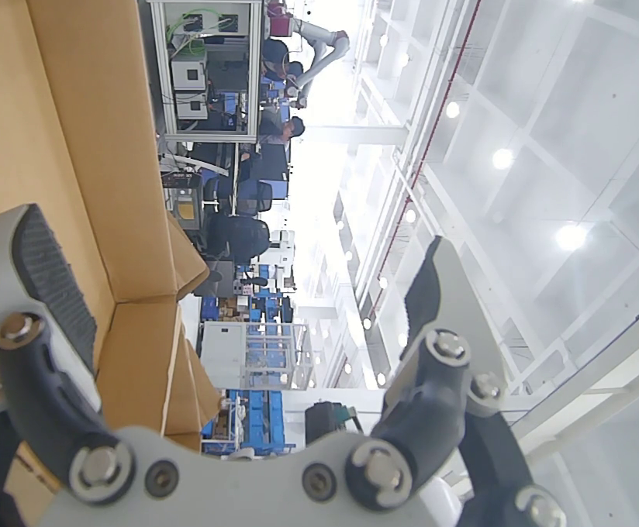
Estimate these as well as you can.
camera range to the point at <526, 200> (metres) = 3.12
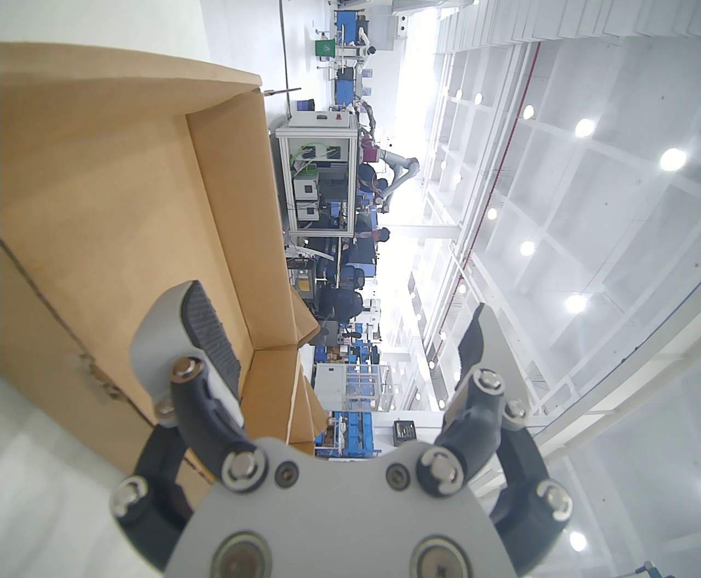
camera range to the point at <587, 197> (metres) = 2.19
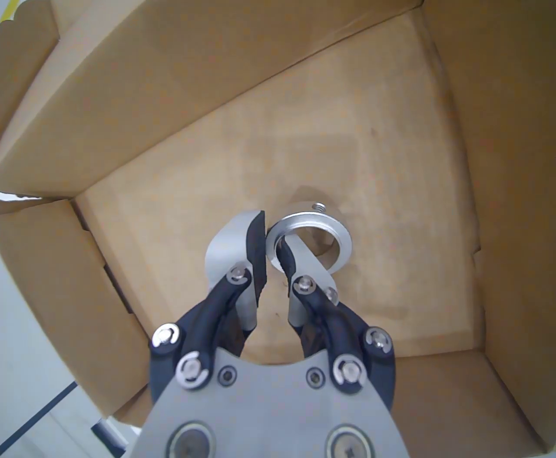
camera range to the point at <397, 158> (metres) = 0.11
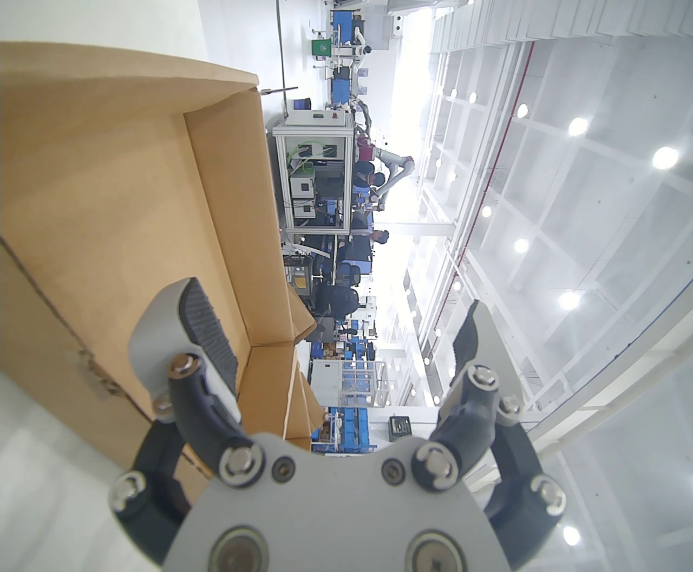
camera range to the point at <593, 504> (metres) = 1.93
